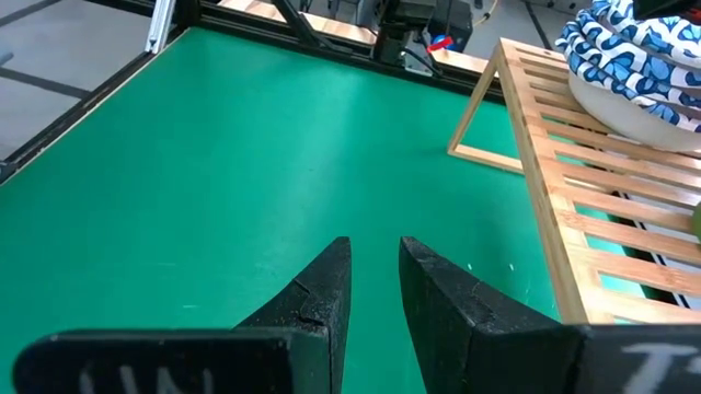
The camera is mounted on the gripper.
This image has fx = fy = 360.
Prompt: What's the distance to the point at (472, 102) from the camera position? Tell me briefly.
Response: It's 47.2 cm away.

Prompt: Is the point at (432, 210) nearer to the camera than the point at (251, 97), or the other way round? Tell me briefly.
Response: That's the point at (432, 210).

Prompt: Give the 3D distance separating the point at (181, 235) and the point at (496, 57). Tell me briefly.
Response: I'd say 40.1 cm.

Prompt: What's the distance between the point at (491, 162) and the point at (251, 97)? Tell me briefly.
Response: They're about 37.7 cm apart.

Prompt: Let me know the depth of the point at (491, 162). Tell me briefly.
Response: Depth: 52.1 cm.

